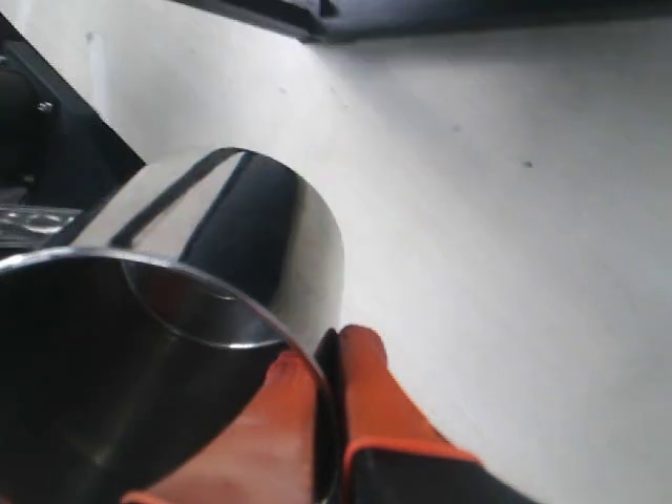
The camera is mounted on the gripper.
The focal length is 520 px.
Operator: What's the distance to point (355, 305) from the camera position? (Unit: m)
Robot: About 0.332 meters
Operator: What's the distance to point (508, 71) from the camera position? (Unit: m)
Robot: About 0.257 meters
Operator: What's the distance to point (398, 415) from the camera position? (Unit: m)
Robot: About 0.080 meters
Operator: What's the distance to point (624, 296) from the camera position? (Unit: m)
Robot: About 0.246 meters
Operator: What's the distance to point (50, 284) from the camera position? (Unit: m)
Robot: About 0.126 meters
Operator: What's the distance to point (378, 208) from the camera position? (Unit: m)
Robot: About 0.312 meters
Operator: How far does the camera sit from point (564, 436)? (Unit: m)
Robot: About 0.271 meters
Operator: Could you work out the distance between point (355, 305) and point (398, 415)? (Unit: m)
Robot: About 0.253 meters
